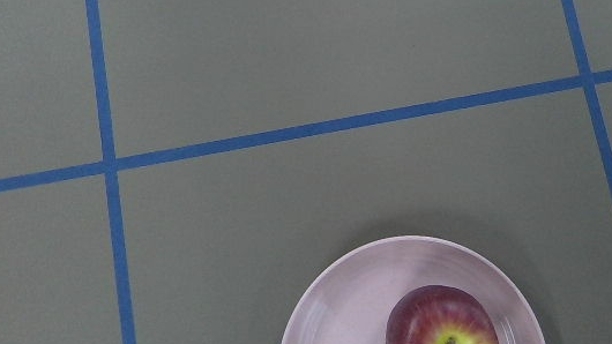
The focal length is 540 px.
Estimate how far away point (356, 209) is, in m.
0.435
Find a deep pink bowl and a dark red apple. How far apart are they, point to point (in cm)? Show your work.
Deep pink bowl: pixel (334, 331), depth: about 41.2 cm
Dark red apple: pixel (440, 336), depth: about 35.1 cm
Gap in the image plane: about 7.6 cm
Depth gap = 41.2 - 35.1 = 6.1 cm
Distance = sqrt(gap in the image plane^2 + depth gap^2) = sqrt(7.6^2 + 6.1^2) = 9.7 cm
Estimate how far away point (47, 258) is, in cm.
42.1
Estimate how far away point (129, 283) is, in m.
0.420
